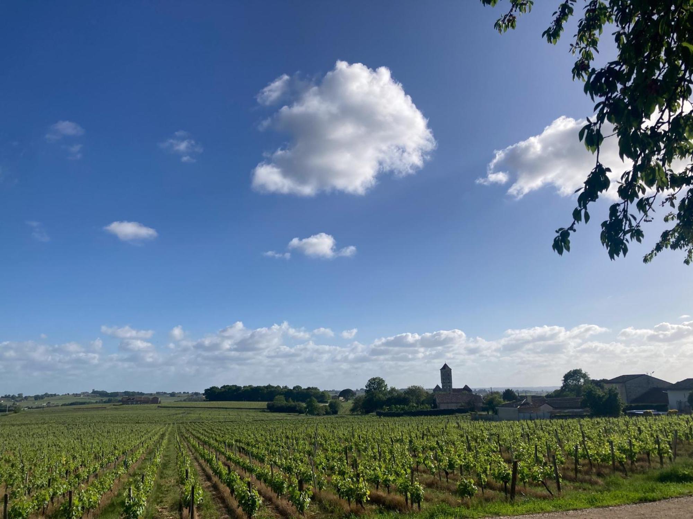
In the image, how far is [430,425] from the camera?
5084cm

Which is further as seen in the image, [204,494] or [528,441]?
[528,441]

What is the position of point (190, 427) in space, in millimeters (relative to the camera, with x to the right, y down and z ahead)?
(-24835, 26819, 68625)

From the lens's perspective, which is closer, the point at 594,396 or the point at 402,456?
the point at 402,456

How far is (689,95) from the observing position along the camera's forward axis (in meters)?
4.78

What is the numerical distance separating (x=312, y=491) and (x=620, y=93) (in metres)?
17.9

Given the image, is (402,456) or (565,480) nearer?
(565,480)

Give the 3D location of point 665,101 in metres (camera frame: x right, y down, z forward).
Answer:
(3.26, -1.62, 4.41)

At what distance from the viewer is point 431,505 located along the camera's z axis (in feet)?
49.4

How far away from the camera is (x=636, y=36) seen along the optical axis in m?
4.59

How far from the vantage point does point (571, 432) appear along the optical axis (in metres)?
33.9

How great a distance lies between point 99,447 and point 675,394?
3292 inches

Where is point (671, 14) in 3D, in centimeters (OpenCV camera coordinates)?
(322, -243, 427)

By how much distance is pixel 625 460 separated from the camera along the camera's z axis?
72.3 ft

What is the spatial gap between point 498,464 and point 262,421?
223 feet

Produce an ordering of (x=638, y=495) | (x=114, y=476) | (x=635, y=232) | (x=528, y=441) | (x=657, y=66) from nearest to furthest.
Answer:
(x=657, y=66) → (x=635, y=232) → (x=638, y=495) → (x=114, y=476) → (x=528, y=441)

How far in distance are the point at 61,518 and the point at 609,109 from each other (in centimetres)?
2104

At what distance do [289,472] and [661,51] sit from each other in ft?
74.1

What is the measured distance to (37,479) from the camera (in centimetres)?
2233

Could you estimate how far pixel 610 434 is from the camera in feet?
96.0

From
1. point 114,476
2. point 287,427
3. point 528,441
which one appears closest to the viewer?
point 114,476

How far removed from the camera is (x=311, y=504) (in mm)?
16484

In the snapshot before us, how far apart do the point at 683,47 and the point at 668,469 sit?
20.4 m
